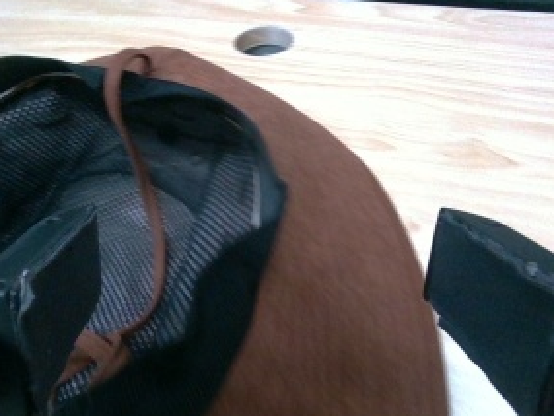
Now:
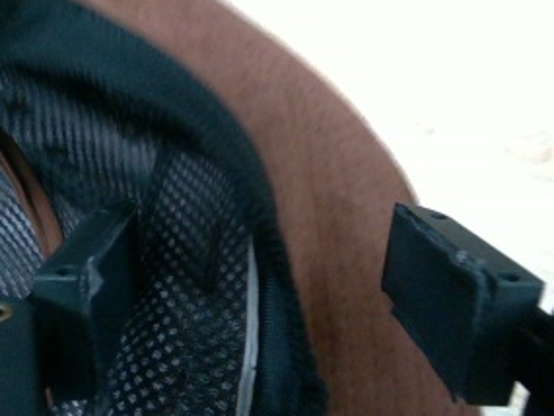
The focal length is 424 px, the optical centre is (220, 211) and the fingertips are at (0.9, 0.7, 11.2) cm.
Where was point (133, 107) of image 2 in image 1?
[195, 137]
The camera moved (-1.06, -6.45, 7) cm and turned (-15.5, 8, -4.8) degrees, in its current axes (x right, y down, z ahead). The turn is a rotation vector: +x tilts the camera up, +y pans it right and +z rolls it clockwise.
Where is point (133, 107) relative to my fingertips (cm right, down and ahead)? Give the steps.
Same point in image 1: (195, 137)
Lens distortion: small
With the camera's turn undone = (195, 137) rotated by (15.5, -8, 4.8) degrees = (141, 2)
Disparity in y = 2 - 107 = -105 px
Pixels from centre = 2 - 211 = -209 px
Depth = (focal length * move down - pixels from centre * move ahead) / disparity = (424 * (-6.45) - (-209) * 7) / (-105) = (-2734.8 - (-1463)) / (-105) = -1271.8 / (-105) = 12.1 cm
Right of the camera = (x - centre x) * depth / focal length = (133 - 220) * 12.1 / 424 = -2.5 cm
Down from the camera = (y - centre y) * depth / focal length = (107 - 211) * 12.1 / 424 = -3.0 cm
From the fingertips = (right, down, depth) - fingertips = (-2.5, -3.0, 12.1) - (0.9, 0.7, 11.2) = (-3.4, -3.7, 0.9) cm
Would the fingertips close on that exact spot? no
